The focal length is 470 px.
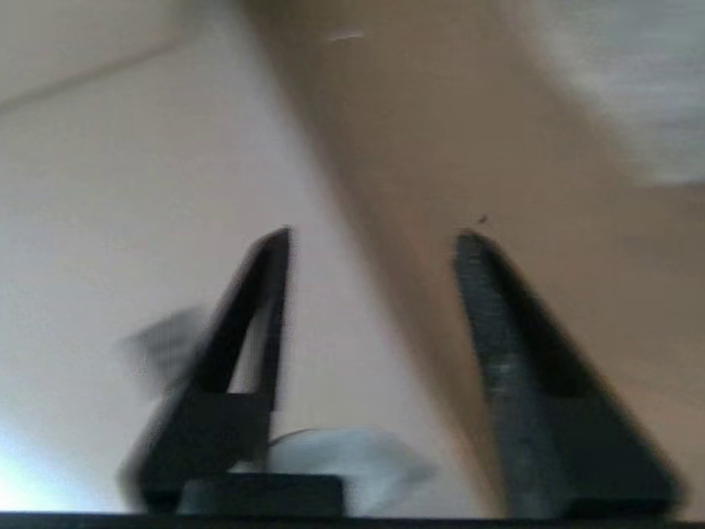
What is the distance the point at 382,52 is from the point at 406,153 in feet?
0.38

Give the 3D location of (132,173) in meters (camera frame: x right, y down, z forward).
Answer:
(-0.285, -0.118, 0.598)

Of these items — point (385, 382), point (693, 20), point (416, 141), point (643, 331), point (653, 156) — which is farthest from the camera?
point (385, 382)

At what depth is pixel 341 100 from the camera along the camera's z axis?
0.64 metres

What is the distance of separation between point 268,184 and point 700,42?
505 millimetres

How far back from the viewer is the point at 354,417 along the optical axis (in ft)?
2.27

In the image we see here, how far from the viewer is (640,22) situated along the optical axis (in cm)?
26.8

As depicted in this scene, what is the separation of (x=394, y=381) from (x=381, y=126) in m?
0.37

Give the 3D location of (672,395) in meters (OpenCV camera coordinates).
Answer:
(0.276, 0.113, 0.409)

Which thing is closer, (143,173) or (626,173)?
(626,173)

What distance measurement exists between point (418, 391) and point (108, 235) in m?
0.49

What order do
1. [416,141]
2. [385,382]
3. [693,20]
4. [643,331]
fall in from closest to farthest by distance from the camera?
[693,20] → [643,331] → [416,141] → [385,382]

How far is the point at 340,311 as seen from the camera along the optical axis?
68.6cm

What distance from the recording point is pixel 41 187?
1.840 ft

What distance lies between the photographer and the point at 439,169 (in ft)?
1.73

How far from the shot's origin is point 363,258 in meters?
0.69

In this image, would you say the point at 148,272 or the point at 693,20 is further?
the point at 148,272

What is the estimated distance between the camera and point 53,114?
56.8 cm

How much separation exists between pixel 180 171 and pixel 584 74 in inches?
19.16

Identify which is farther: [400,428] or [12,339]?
[400,428]

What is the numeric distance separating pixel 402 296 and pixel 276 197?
0.24 meters

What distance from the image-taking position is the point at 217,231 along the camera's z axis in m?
0.63

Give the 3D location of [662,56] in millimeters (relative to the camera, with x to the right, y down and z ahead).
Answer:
(176, -118, 269)
